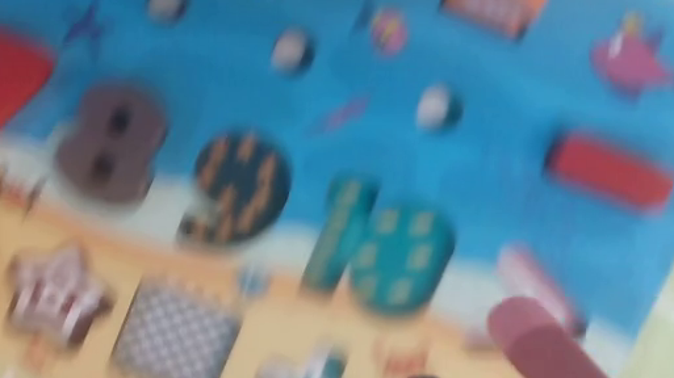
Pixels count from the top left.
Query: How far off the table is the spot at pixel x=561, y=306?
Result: Measured up from the table, the spot at pixel x=561, y=306 is at 0.0 centimetres.
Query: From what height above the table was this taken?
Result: The camera is 24.1 centimetres above the table.
